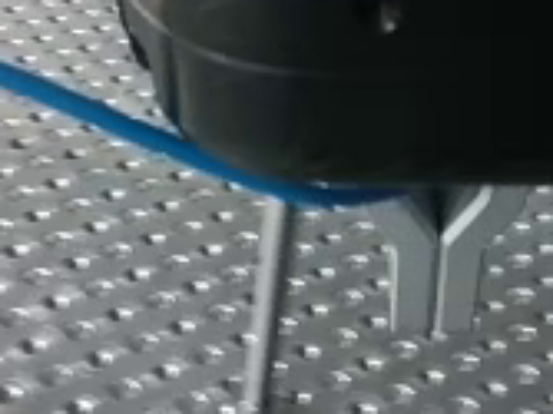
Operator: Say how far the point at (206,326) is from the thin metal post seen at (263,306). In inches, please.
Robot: Estimated: 2.4in.
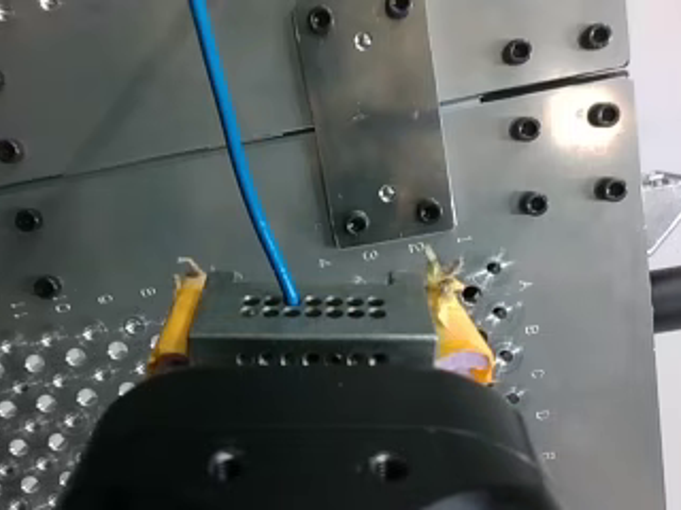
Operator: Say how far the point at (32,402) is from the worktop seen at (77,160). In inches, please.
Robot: Estimated: 4.6in.
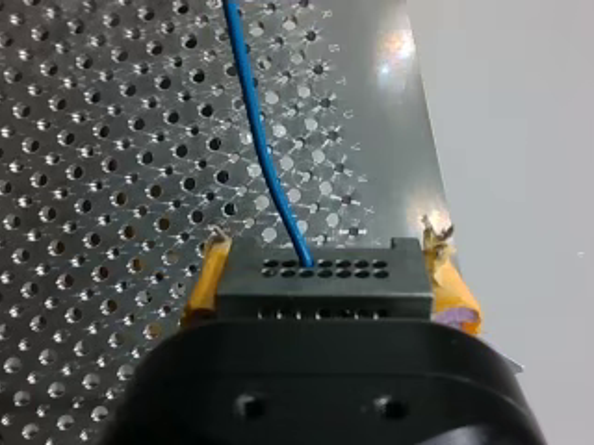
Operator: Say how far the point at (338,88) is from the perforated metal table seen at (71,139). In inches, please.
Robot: Estimated: 6.5in.
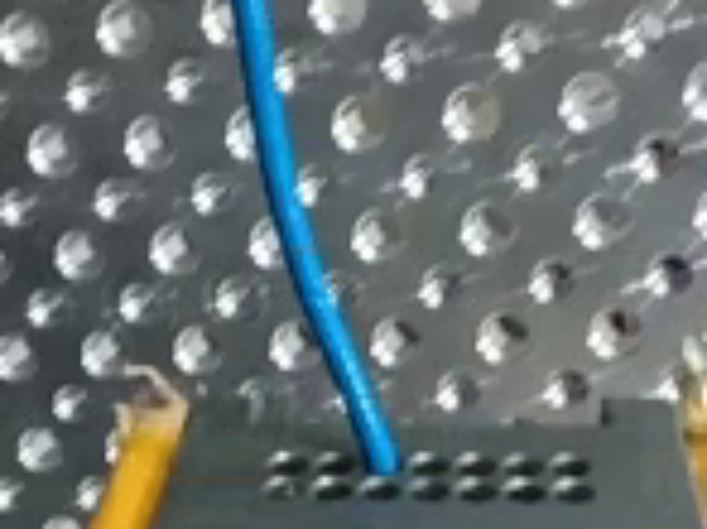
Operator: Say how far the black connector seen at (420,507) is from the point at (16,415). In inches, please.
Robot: Estimated: 7.9in.
